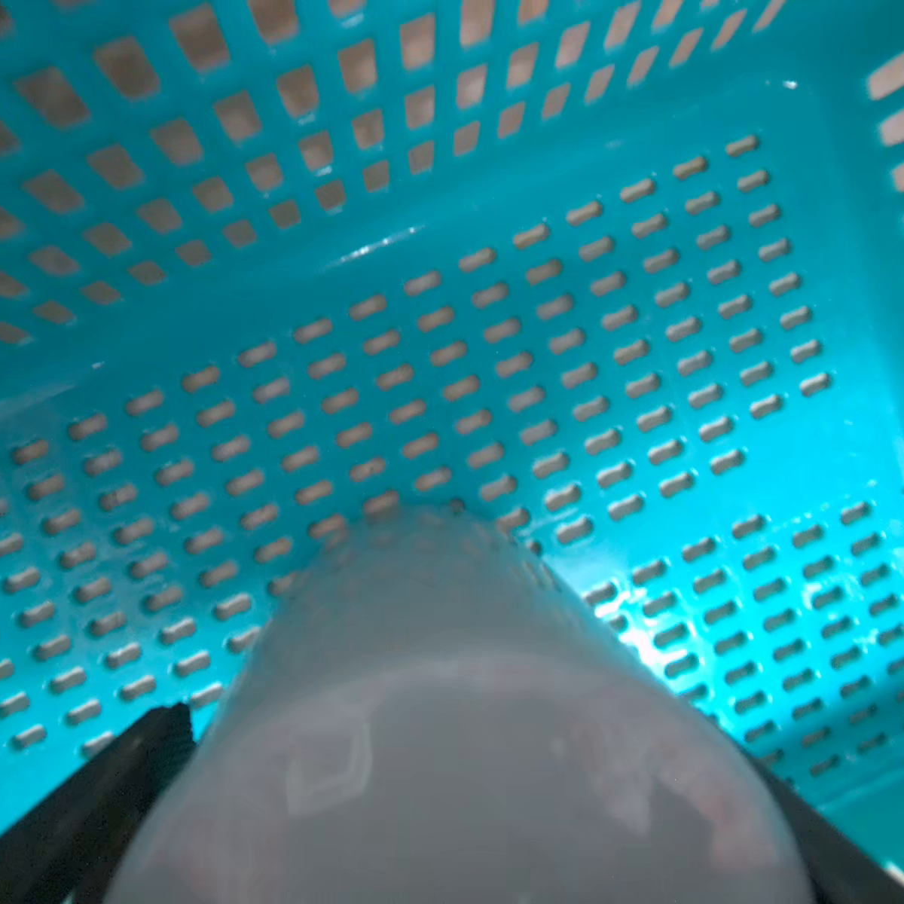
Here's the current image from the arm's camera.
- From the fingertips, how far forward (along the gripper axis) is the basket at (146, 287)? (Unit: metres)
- 0.056 m.
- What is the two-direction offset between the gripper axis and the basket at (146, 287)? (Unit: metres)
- 0.061 m left, then 0.066 m up.
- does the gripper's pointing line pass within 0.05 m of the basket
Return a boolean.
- False
